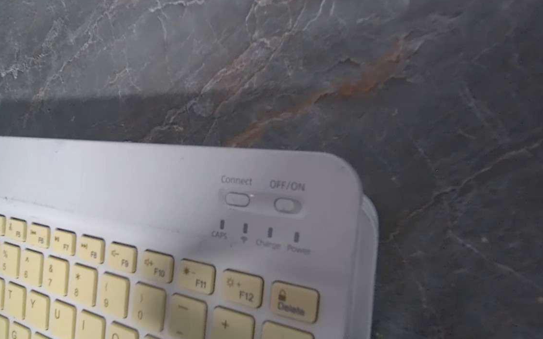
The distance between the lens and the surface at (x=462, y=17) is 0.119 metres.
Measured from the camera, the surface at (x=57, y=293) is 0.114 metres away.
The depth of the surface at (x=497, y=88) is 0.114 metres.
